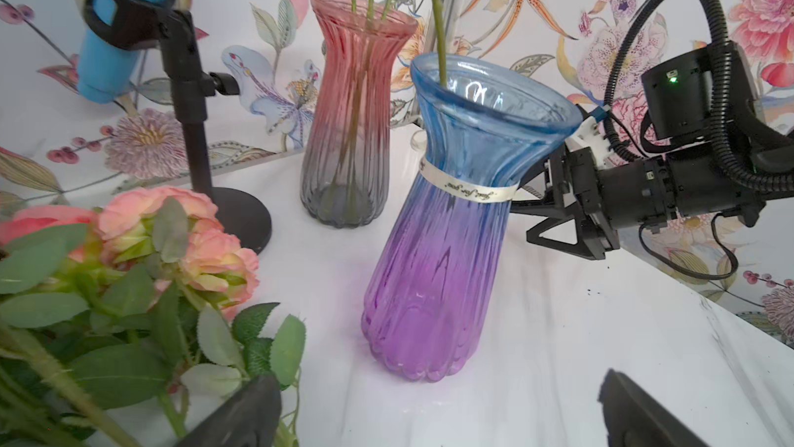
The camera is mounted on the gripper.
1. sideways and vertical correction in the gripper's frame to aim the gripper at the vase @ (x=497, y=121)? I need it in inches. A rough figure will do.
It's 1in to the right and 2in up in the gripper's frame.
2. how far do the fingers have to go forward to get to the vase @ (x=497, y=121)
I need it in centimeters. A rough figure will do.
9cm forward.
